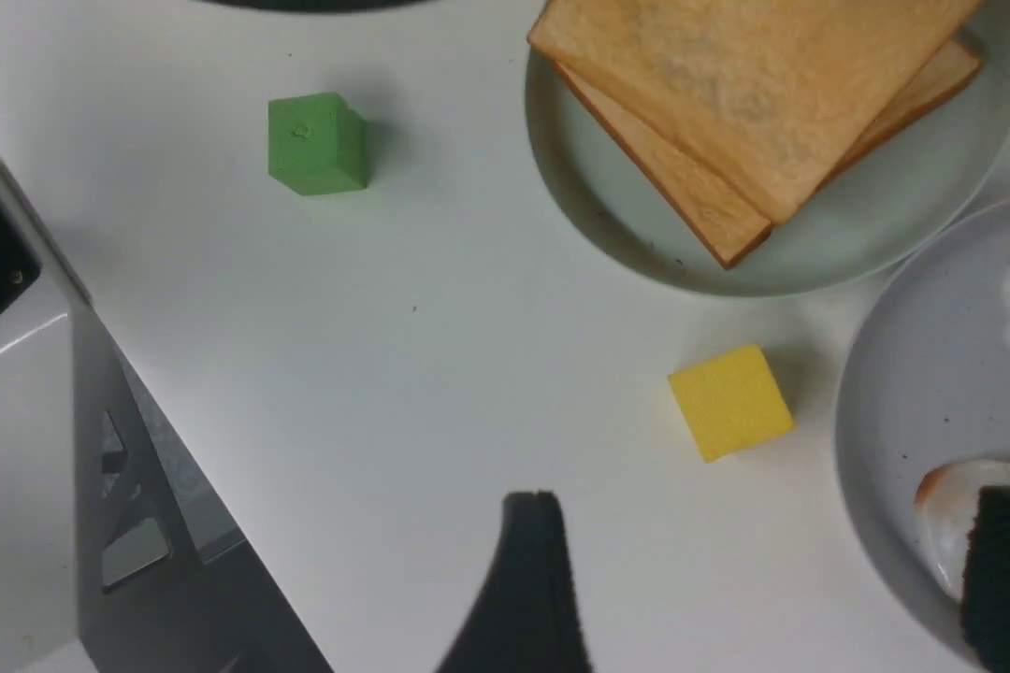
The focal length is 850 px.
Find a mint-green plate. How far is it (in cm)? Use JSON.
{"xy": [895, 199], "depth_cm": 33.7}
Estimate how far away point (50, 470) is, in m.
0.462
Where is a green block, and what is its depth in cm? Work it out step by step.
Pixel: (318, 129)
Opposite edges: (313, 94), (319, 193)
Span in pixels = sqrt((319 - 313)^2 + (193 - 94)^2) = 99 px
True span: about 4.5 cm
Depth = focal length * true span / span in pixels = 850 * 4.5 / 99 = 38.6 cm
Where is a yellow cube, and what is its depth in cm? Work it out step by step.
Pixel: (725, 391)
Opposite edges: (686, 420), (776, 384)
Span in pixels = sqrt((776 - 686)^2 + (420 - 384)^2) = 97 px
True span: about 3.4 cm
Depth = focal length * true span / span in pixels = 850 * 3.4 / 97 = 29.8 cm
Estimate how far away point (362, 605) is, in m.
0.389
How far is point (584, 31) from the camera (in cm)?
31.1
